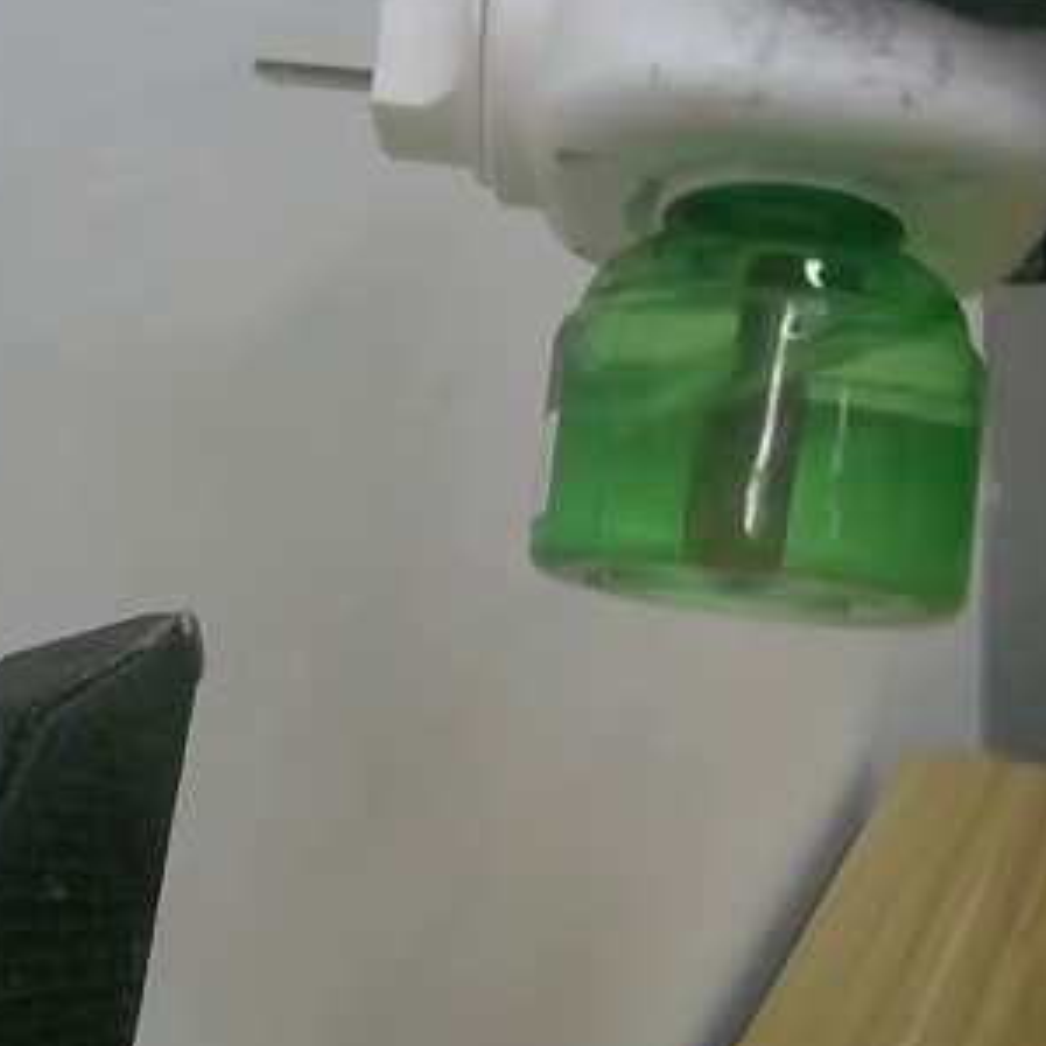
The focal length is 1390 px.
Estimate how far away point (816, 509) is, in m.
0.117
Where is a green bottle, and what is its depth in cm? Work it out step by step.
Location: (767, 372)
Endpoints: (551, 379), (979, 422)
Span in pixels = √((979 - 551)² + (422 - 379)²) = 430 px
True span ≈ 3.9 cm
Distance = focal length × true span / span in pixels = 1390 × 3.9 / 430 = 12.6 cm
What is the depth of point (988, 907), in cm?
49.6
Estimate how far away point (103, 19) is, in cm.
20.4
